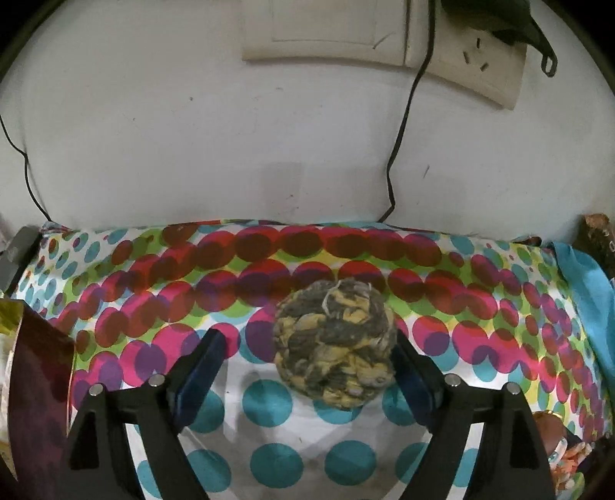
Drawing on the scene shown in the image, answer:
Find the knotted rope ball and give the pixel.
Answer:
(335, 342)

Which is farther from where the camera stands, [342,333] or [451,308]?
[451,308]

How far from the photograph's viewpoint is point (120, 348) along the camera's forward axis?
110 mm

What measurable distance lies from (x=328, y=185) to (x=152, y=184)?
13.6cm

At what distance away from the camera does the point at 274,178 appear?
15.1 cm

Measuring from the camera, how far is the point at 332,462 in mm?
81

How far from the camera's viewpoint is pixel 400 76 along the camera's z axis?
9.0 centimetres

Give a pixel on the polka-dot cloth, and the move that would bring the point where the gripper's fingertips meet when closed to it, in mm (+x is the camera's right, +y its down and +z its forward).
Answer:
(268, 399), offset (-16, 30, -30)

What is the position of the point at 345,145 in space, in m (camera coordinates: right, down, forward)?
(0.025, -0.072, 0.130)

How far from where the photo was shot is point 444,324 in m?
0.122

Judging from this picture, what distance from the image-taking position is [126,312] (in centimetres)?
12.6

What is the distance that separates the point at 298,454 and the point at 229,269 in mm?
116

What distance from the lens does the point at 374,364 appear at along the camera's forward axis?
0.068 m

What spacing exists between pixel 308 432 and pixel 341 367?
0.173 ft

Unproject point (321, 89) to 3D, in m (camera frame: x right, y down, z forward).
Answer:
(0.009, -0.095, 0.102)

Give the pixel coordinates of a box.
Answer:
(34,385)

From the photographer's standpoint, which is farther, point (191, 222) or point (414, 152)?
point (191, 222)

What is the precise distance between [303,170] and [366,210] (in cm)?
5.6

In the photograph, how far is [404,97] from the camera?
0.100 meters

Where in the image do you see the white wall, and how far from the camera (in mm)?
(153, 135), 119 mm

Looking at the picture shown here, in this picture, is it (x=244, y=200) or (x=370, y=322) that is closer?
(x=370, y=322)
